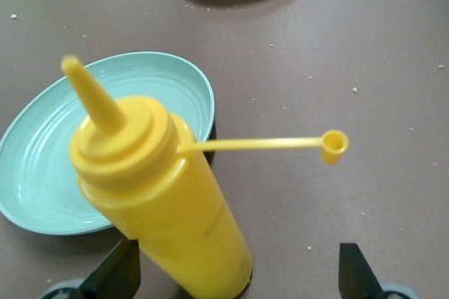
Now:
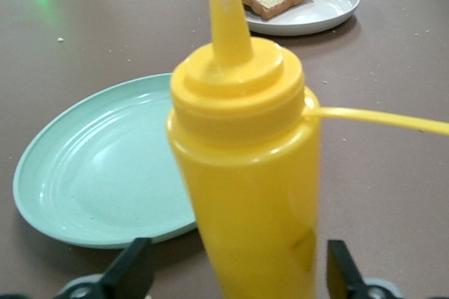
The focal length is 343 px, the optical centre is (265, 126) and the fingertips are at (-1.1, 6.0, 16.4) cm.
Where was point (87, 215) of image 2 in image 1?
[63, 203]
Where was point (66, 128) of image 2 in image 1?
[31, 122]
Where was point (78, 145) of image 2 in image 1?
[45, 137]
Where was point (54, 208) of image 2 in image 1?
[32, 200]
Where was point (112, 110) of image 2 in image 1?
[72, 98]
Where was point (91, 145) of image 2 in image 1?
[57, 135]
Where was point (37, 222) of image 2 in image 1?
[17, 218]
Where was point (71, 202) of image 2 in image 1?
[46, 192]
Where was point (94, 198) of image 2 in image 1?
[67, 186]
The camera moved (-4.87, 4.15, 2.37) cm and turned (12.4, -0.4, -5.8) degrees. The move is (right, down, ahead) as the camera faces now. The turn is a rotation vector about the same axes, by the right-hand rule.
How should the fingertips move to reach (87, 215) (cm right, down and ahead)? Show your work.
In image 1: (63, 203)
Lens distortion: small
Without the rotation = (63, 203) rotated by (-12.4, 0.4, 5.8) degrees = (41, 263)
Disparity in y = 263 - 215 = 48 px
Pixels from centre = 263 - 126 = 137 px
Depth = (focal length × move down - pixels from centre × move ahead) / disparity = (343 × 4.15 - 137 × 2.37) / 48 = (1423.45 - 324.69) / 48 = 1098.76 / 48 = 22.9 cm
Right of the camera ≈ -12.0 cm
Down from the camera ≈ 6.1 cm
Offset = (right, down, depth) - fingertips = (-12.0, 6.1, 22.9) - (-1.1, 6.0, 16.4) = (-10.9, 0.1, 6.5) cm
Between the fingers? no
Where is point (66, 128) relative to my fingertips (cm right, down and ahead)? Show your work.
In image 1: (31, 122)
Lens distortion: small
Without the rotation = (31, 122) rotated by (-12.4, 0.4, 5.8) degrees = (29, 173)
Disparity in y = 173 - 128 = 45 px
Pixels from centre = 173 - 126 = 47 px
Depth = (focal length × move down - pixels from centre × move ahead) / disparity = (343 × 4.15 - 47 × 2.37) / 45 = (1423.45 - 111.39) / 45 = 1312.06 / 45 = 29.2 cm
Right of the camera ≈ -17.2 cm
Down from the camera ≈ 0.2 cm
Offset = (right, down, depth) - fingertips = (-17.2, 0.2, 29.2) - (-1.1, 6.0, 16.4) = (-16.1, -5.8, 12.8) cm
Between the fingers? no
